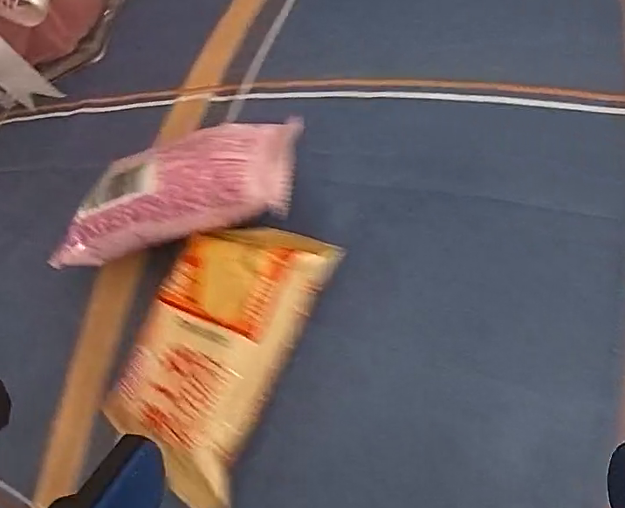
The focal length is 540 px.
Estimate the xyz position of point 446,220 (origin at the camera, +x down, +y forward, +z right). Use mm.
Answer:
(-13, 197, 50)

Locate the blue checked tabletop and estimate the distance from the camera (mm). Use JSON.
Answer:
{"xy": [460, 209], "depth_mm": 197}

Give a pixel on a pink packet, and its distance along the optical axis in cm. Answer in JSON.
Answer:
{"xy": [189, 191], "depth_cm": 19.3}

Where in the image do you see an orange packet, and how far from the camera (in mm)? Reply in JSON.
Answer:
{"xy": [224, 339], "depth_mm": 173}

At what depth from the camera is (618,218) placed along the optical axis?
0.568ft

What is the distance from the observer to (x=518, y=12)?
234 mm

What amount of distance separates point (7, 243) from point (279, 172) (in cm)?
19.5

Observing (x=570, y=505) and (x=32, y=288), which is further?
(x=32, y=288)

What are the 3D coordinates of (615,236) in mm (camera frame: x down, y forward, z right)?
(-8, 171, 108)

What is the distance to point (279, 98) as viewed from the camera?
0.838 feet

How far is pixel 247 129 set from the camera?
20.7cm

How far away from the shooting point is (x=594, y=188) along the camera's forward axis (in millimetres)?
181

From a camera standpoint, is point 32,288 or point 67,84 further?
point 67,84

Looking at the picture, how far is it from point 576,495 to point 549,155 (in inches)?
5.01

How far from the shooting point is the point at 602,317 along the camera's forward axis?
0.16m

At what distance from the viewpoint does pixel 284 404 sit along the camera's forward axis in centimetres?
18.8

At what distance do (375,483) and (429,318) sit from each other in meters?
0.06

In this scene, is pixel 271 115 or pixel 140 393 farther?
pixel 271 115

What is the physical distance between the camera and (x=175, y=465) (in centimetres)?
16.8

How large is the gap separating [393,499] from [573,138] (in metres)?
0.15
